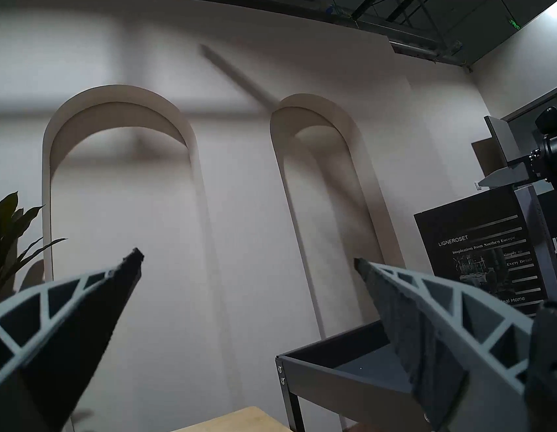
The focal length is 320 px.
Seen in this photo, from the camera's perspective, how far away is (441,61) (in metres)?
3.766

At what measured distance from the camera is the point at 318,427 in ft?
5.382

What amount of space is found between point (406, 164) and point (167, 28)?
6.650 ft

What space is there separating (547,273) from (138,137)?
1.920 meters

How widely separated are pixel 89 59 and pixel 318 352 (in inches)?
74.04

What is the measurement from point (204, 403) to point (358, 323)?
107.9 centimetres

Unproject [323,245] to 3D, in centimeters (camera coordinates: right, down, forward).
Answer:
(30.7, 20.5, 219.2)

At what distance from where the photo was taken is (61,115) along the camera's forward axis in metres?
1.506

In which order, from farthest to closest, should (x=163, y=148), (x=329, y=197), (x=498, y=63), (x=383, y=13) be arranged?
(x=383, y=13), (x=498, y=63), (x=329, y=197), (x=163, y=148)

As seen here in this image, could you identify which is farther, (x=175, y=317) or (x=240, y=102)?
(x=240, y=102)

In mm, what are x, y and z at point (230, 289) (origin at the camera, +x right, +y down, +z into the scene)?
(-238, 377, 1632)

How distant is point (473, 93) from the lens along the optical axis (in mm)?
3903

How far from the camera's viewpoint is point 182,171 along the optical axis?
1.867 m

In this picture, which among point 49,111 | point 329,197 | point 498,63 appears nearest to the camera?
point 49,111

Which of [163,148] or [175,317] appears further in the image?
[163,148]

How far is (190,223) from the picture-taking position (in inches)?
71.40

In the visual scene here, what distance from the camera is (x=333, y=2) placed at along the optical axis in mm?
4239

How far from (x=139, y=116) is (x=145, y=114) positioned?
0.122 ft

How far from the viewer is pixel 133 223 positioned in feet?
5.485

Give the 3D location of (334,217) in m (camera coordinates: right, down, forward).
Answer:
(0.401, 0.014, 2.297)

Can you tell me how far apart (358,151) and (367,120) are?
26.3 cm

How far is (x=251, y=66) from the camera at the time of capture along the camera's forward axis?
2094 mm

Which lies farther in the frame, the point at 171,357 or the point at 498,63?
the point at 498,63
